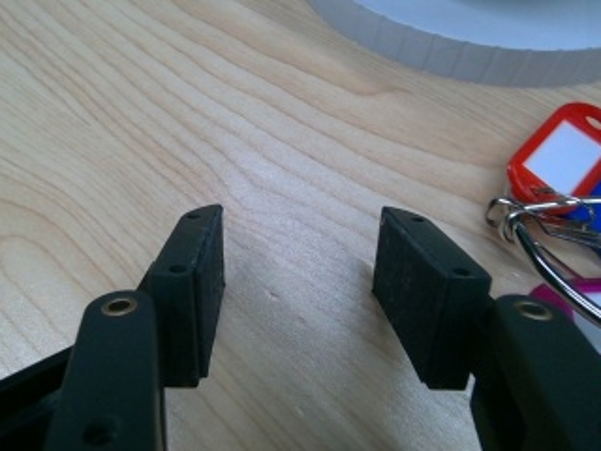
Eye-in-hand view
Depth comparison of the surface at (x=384, y=222) and the surface at (x=92, y=66): the farther is the surface at (x=92, y=66).
Between the surface at (x=59, y=194) and the surface at (x=391, y=21), the more distant from the lens is the surface at (x=391, y=21).
The depth of the surface at (x=571, y=200) is 112 mm.
The distance from the camera to the surface at (x=222, y=198) is 122 mm.
The straight-line distance between the surface at (x=92, y=66) and the surface at (x=222, y=198) is 82 mm.
The actual distance between the surface at (x=391, y=21) and the surface at (x=59, y=194) is close to 127 mm.
From where the picture was taken, the surface at (x=79, y=254) is about 111 mm away.
